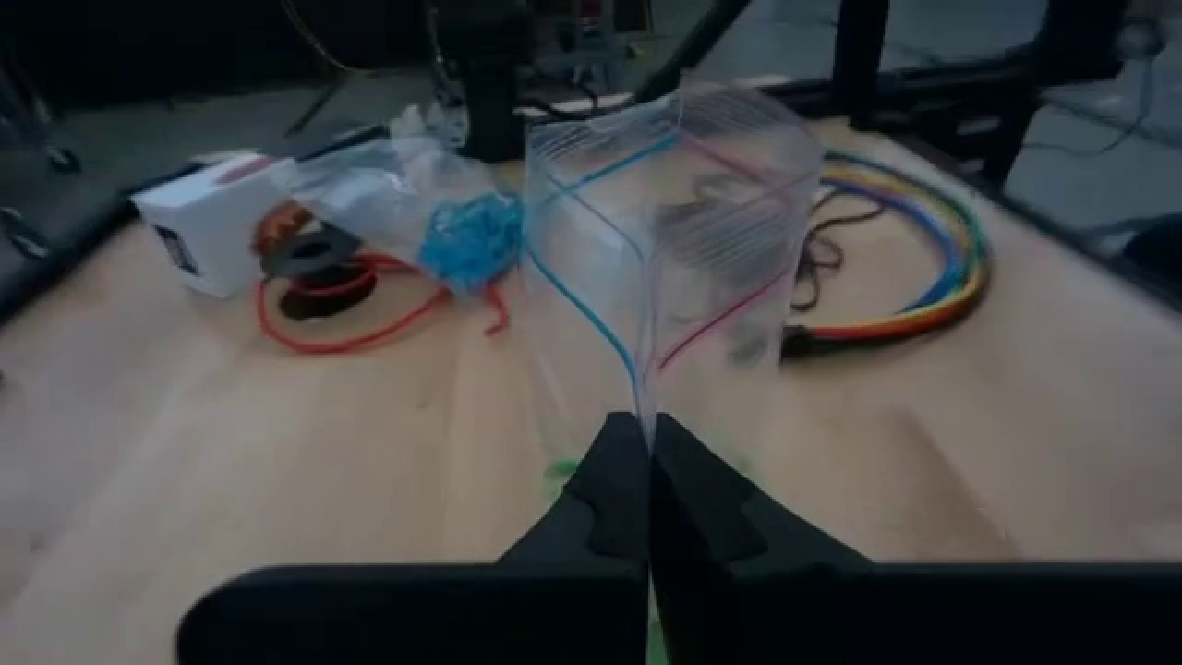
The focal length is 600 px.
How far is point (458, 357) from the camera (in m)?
0.341
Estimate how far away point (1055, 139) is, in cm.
234.1
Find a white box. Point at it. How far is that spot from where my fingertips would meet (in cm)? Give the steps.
Where the fingertips would meet: at (650, 442), depth ~ 11.0 cm
White box: at (204, 211), depth ~ 39.8 cm
Ahead = object depth - fingertip depth = 39.8 - 11.0 = 28.8 cm
Right of the fingertips ~ -27.3 cm
Down from the fingertips ~ -10.4 cm
Total distance = sqrt(ahead**2 + right**2 + down**2) = sqrt(28.8**2 + (-27.3)**2 + (-10.4)**2) = 41.0 cm
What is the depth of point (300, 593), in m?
0.035
